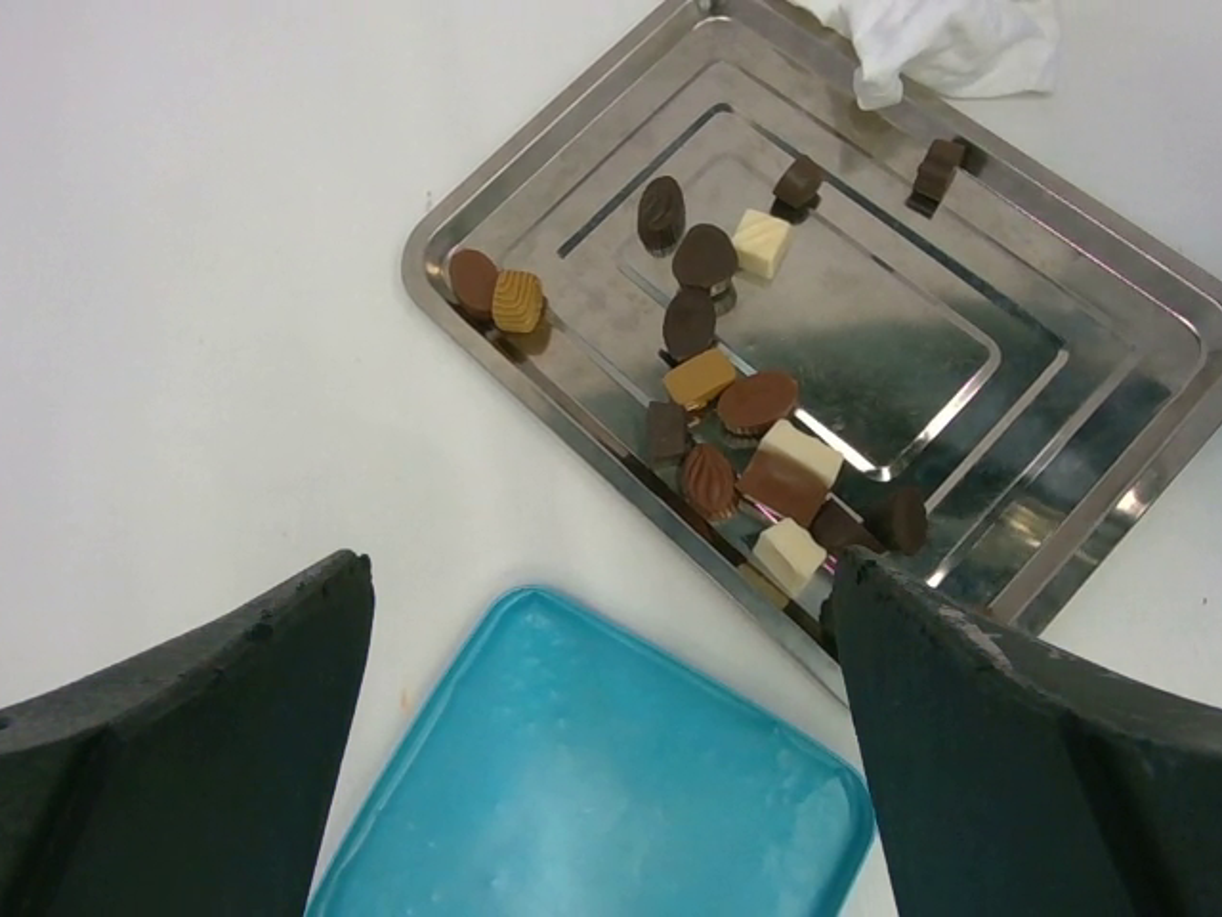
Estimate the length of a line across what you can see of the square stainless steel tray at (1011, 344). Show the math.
Physical size ~ 35.1 cm
Edge pixels: (579, 78), (1104, 557)
Size in the image = sqrt((1104 - 579)**2 + (557 - 78)**2) = 711 px
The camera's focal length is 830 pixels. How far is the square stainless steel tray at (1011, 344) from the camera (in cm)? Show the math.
Distance from the camera = focal length * physical size / size in the image = 830 * 35.1 / 711 = 41.0 cm
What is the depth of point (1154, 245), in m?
0.381
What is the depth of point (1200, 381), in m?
0.365
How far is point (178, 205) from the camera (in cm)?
46.6
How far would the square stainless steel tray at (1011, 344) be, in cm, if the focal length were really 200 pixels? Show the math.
Distance from the camera = focal length * physical size / size in the image = 200 * 35.1 / 711 = 9.9 cm
